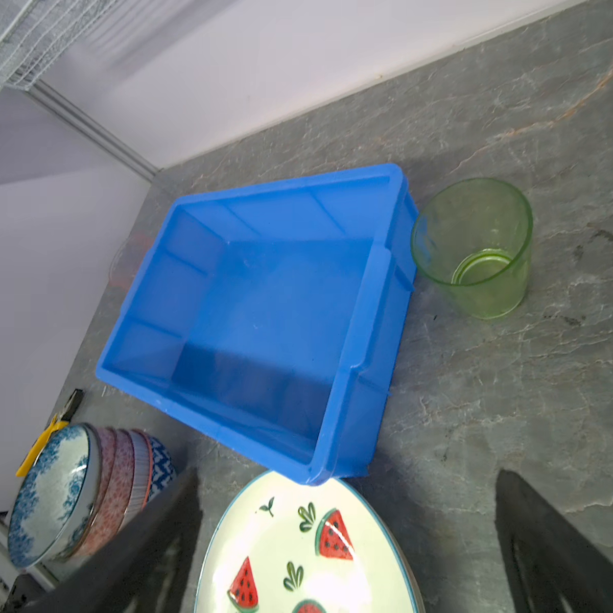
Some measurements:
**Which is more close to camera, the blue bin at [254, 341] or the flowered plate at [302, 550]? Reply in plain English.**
Out of the blue bin at [254, 341] and the flowered plate at [302, 550], closest to the camera is the flowered plate.

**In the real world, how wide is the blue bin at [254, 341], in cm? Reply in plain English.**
The real-world width of the blue bin at [254, 341] is close to 24.4 centimeters.

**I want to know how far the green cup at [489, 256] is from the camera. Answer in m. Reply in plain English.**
The camera is separated from the green cup at [489, 256] by 0.319 meters.

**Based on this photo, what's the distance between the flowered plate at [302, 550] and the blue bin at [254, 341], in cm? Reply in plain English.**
The segment joining the flowered plate at [302, 550] and the blue bin at [254, 341] has a length of 22.1 centimeters.

